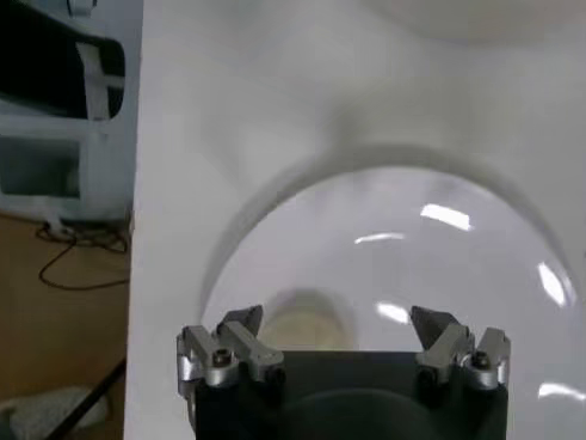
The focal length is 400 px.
Give me the depth of the bun at (304, 329). (in mm) 329
how far is it the surface at (11, 171) to the bun at (304, 329)
(in mm) 833
closest to cam between the surface at (100, 414) and the surface at (238, 233)? surface at (238, 233)
Could you estimate how far the surface at (134, 252) is from the camera in mm? 342
Tell me the distance between the camera and the surface at (51, 202). (in mm) 883
